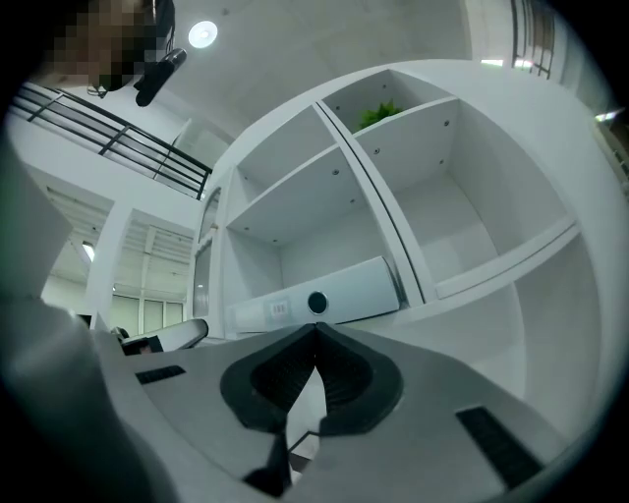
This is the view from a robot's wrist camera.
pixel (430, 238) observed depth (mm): 330
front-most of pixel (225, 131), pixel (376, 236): pixel (376, 236)
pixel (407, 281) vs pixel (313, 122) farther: pixel (313, 122)
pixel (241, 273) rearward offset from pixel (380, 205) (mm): 222
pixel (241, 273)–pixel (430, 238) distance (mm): 537
